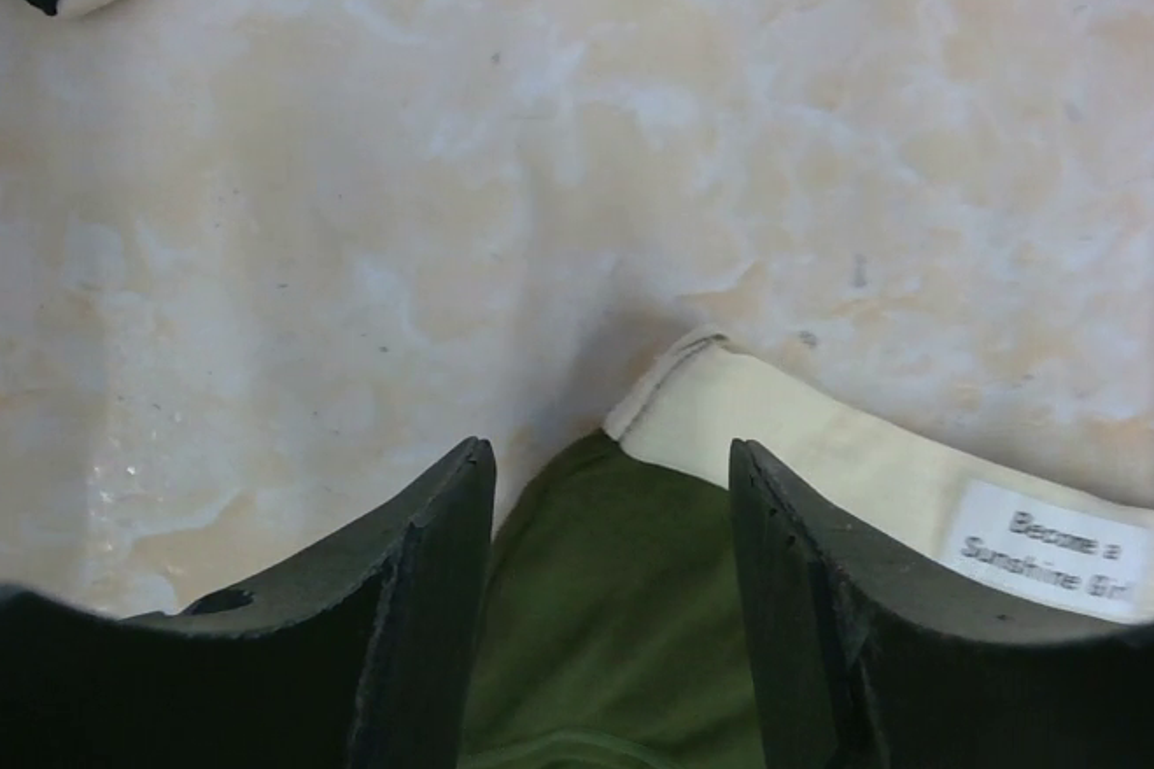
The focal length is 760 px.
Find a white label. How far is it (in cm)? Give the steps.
Pixel: (1048, 554)
Edge pixels: (954, 525), (1140, 579)
Span in pixels = sqrt((1140 - 954)^2 + (579 - 525)^2) = 194 px
Physical span ≈ 5.7 cm
Distance from the camera = focal length * physical span / span in pixels = 760 * 5.7 / 194 = 22.3 cm
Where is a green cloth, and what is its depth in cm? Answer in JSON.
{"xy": [610, 694], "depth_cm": 20.6}
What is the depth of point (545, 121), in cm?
20.0
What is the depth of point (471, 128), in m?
0.20
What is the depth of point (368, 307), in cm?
19.2
